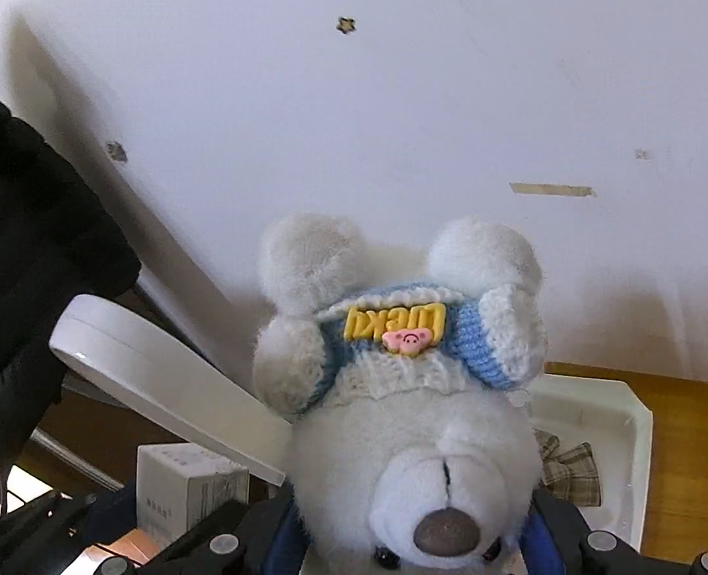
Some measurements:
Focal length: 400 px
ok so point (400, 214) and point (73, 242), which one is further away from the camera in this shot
Point (73, 242).
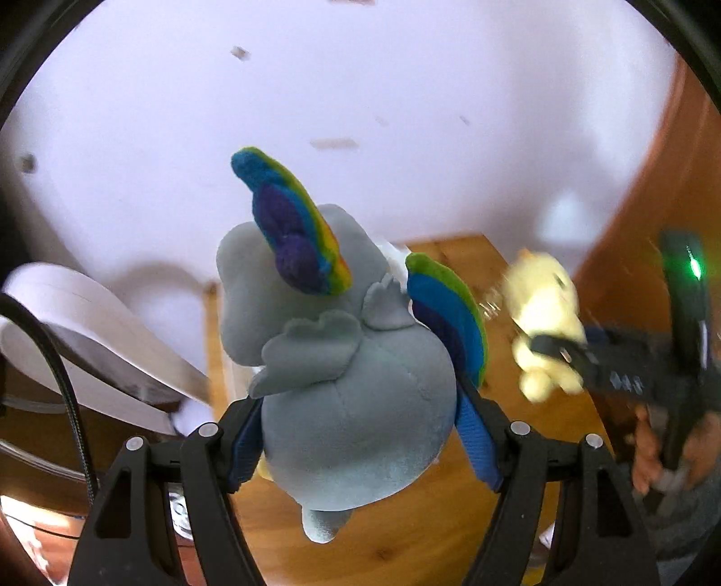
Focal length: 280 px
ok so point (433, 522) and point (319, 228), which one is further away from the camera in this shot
Point (433, 522).
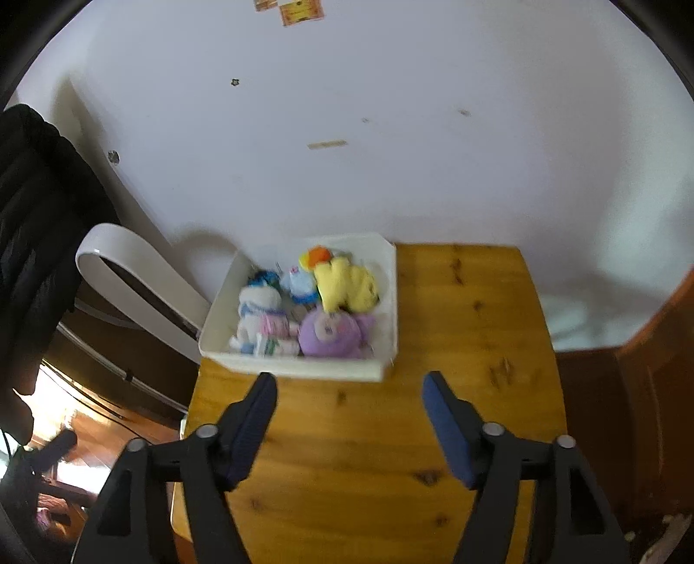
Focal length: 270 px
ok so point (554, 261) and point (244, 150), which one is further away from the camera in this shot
Point (554, 261).
